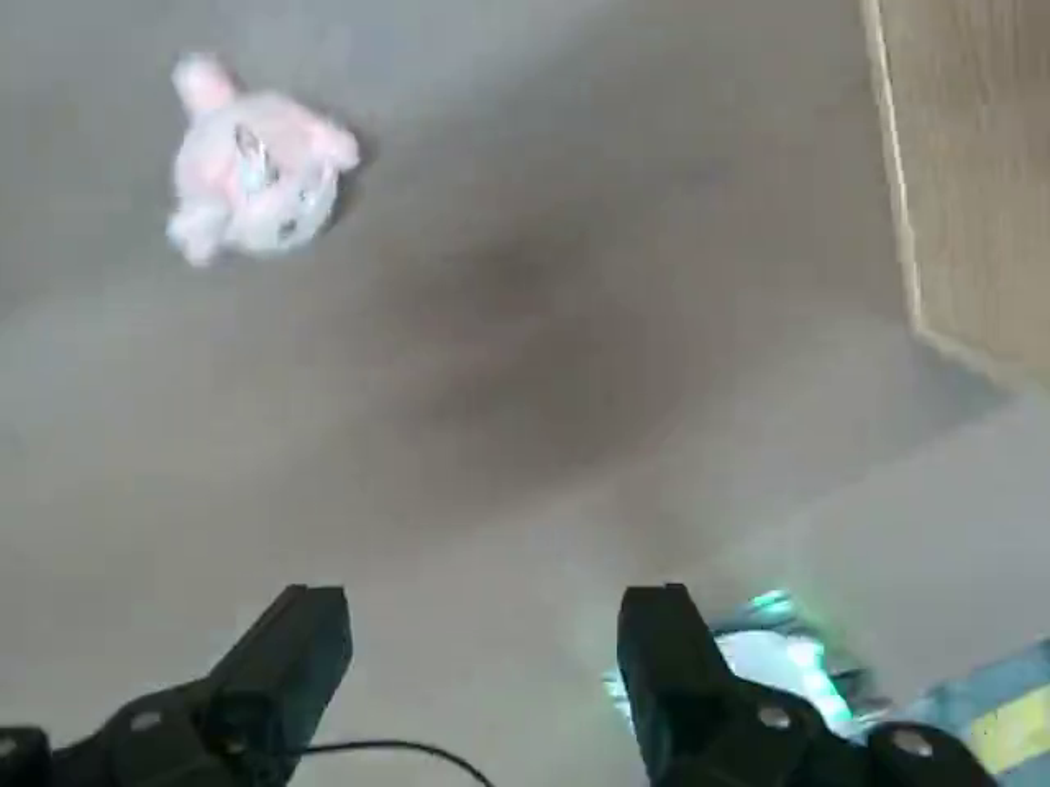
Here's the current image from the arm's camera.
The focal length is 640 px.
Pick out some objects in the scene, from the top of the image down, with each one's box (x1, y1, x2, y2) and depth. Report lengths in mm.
light wooden box: [865, 0, 1050, 385]; 343 mm
pink plush toy: [167, 54, 361, 267]; 296 mm

